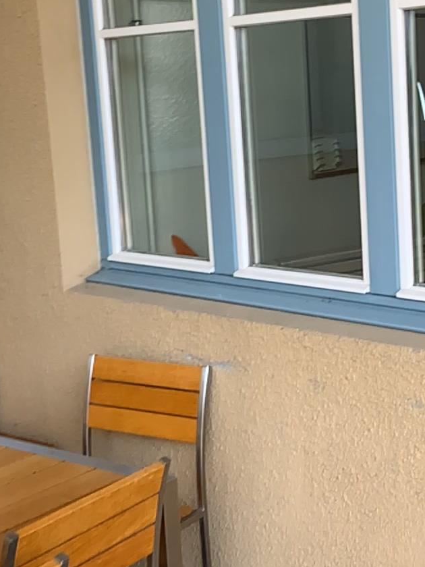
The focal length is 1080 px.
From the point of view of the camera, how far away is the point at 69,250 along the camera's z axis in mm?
3659

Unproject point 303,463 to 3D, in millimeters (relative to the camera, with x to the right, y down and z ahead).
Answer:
(244, 482, 2927)

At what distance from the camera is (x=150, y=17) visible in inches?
156

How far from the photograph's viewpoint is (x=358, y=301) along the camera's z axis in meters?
2.81

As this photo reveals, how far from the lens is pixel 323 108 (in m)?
4.53

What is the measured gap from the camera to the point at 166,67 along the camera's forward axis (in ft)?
13.2

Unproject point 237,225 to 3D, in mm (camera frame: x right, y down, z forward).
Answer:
(74, -174, 3228)

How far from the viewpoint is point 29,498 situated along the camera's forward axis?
250 centimetres

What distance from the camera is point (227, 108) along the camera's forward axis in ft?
10.1

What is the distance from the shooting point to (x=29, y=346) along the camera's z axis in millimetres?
3849

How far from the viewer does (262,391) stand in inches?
118
